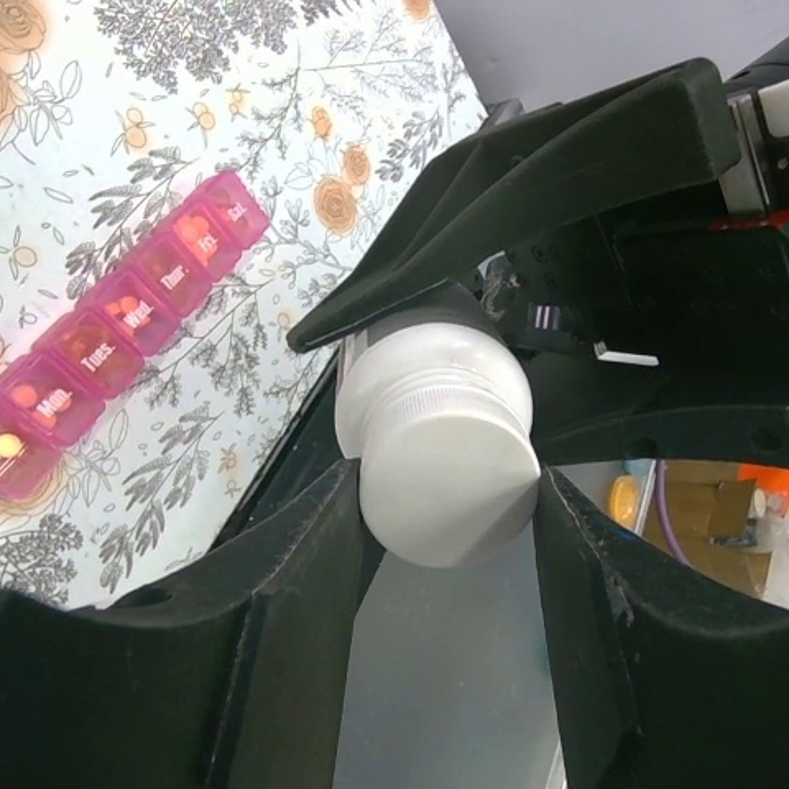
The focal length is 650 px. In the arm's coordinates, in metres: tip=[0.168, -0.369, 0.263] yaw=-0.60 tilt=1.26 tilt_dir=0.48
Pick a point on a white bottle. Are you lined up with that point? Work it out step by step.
White bottle: at (433, 395)
Spot straight below the gripper: (449, 478)
Gap right in the image ≈ -0.015 m
Gap up in the image ≈ 0.018 m
Image right, in the arm's axes = (cos(yaw), sin(yaw)) = (cos(-0.60), sin(-0.60)) = (0.825, -0.565)
Image up, in the arm's axes = (-sin(yaw), cos(yaw)) = (0.565, 0.825)
Move = gap right * image right + gap up * image up = -0.015 * (0.825, -0.565) + 0.018 * (0.565, 0.825) = (-0.002, 0.023) m
Target = tip + move = (0.168, -0.369) + (-0.002, 0.023) = (0.166, -0.346) m
Length of the move = sqrt((-0.002)^2 + 0.023^2) = 0.023 m
Lined up (within 0.02 m)? 0.023 >= 0.02, so no
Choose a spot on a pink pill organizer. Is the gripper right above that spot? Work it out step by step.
Pink pill organizer: at (10, 426)
Spot straight below the gripper: (449, 478)
Gap right in the image ≈ -0.009 m
Gap up in the image ≈ 0.020 m
Image right, in the arm's axes = (cos(yaw), sin(yaw)) = (cos(-0.60), sin(-0.60)) = (0.825, -0.565)
Image up, in the arm's axes = (-sin(yaw), cos(yaw)) = (0.565, 0.825)
Move = gap right * image right + gap up * image up = -0.009 * (0.825, -0.565) + 0.020 * (0.565, 0.825) = (0.004, 0.022) m
Target = tip + move = (0.168, -0.369) + (0.004, 0.022) = (0.172, -0.347) m
Length of the move = sqrt(0.004^2 + 0.022^2) = 0.022 m
Lined up (within 0.02 m)? 0.022 >= 0.02, so no
